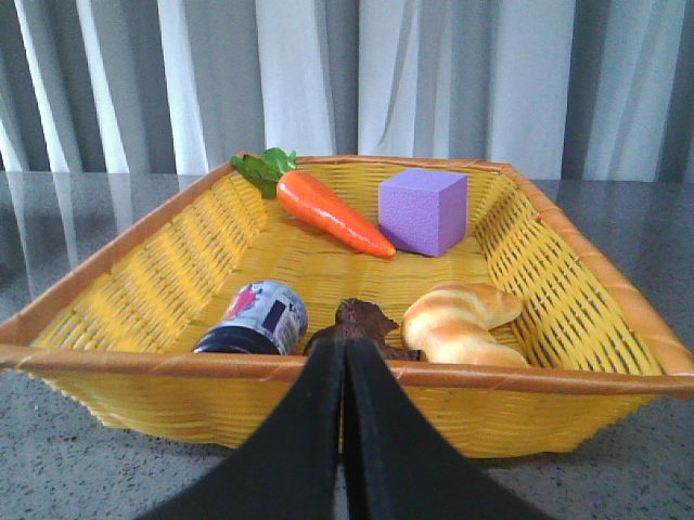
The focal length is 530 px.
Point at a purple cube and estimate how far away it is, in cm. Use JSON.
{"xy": [423, 203], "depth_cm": 44.7}
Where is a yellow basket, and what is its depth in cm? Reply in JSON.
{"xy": [110, 335], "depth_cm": 28.1}
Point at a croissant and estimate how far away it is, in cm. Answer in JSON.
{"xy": [447, 324], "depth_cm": 29.3}
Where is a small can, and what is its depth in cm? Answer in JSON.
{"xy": [266, 319], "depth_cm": 28.2}
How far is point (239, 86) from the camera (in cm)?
75.9
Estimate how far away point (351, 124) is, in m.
0.75
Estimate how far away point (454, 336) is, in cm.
28.3
